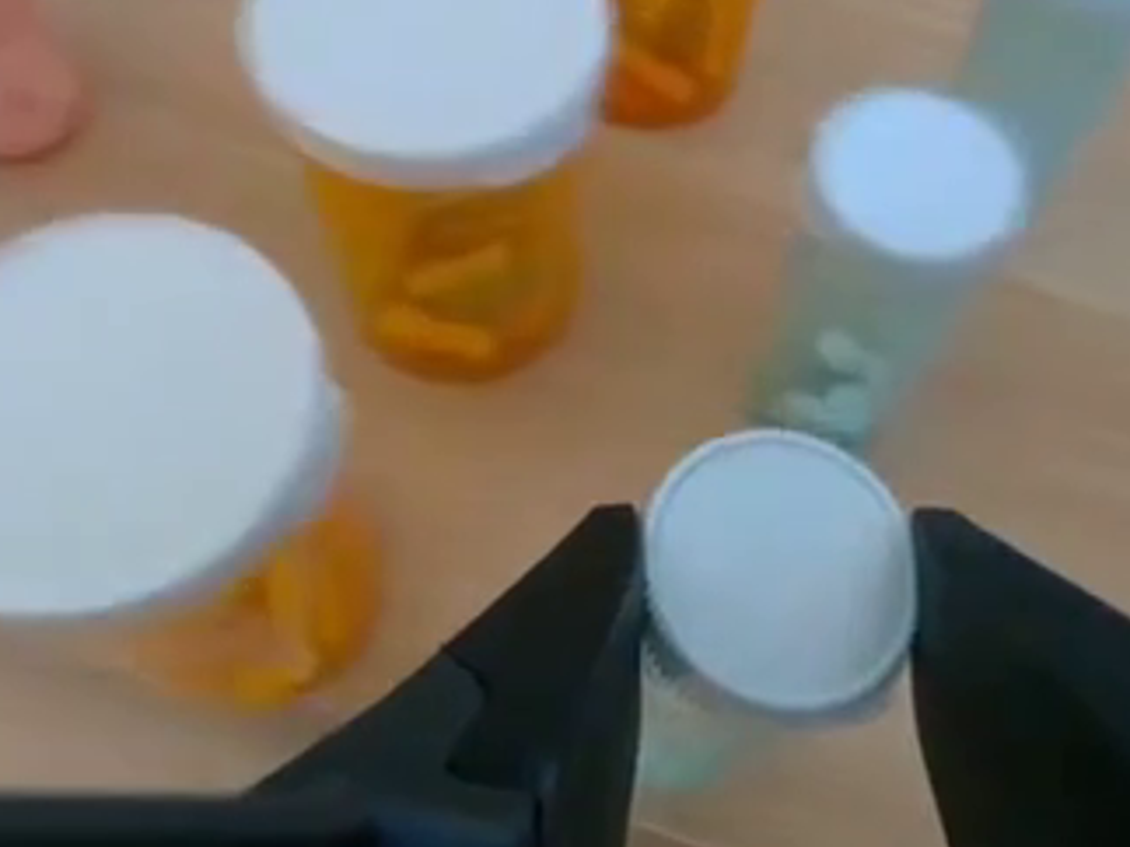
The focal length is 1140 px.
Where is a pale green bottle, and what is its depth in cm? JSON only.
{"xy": [771, 589], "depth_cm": 9.9}
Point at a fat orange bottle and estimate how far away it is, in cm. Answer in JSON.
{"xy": [113, 488], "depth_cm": 11.0}
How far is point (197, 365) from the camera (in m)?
0.117
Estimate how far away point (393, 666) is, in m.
0.170
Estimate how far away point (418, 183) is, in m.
0.137
